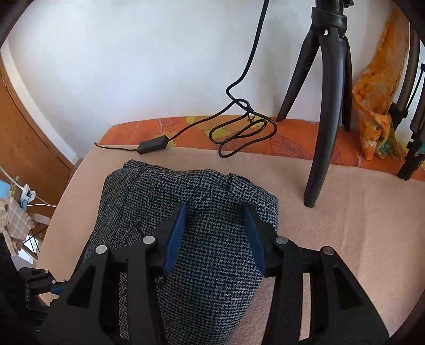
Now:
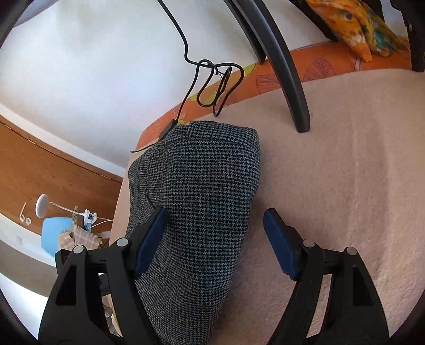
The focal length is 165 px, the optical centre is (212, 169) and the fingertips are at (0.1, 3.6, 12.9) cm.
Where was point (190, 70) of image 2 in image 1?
[202, 94]
